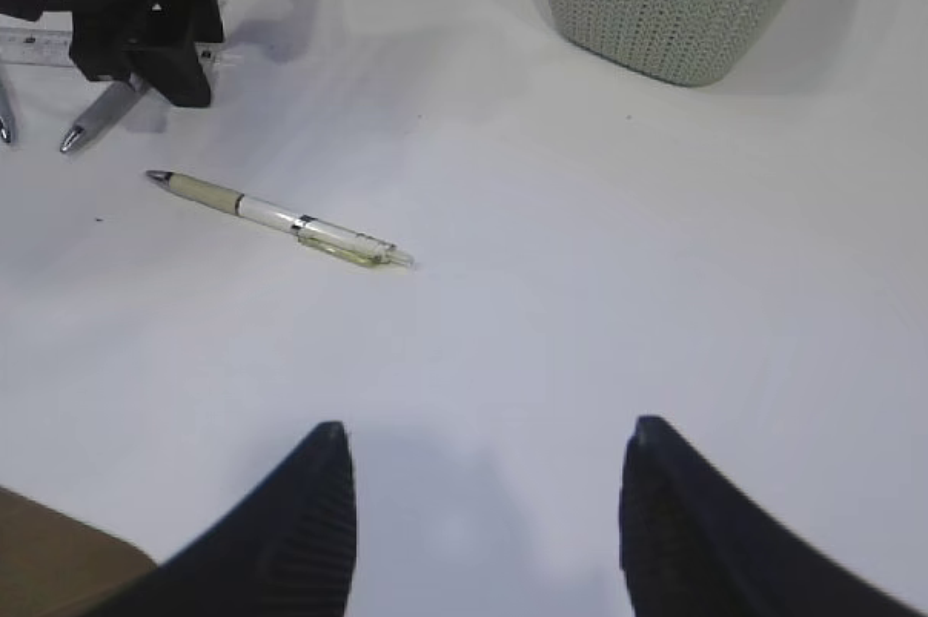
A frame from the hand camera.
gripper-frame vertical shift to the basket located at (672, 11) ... Up: 0.035 meters.
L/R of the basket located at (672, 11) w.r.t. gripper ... Right.
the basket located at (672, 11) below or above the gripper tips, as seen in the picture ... Above.
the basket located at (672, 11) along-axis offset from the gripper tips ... 0.354 meters.
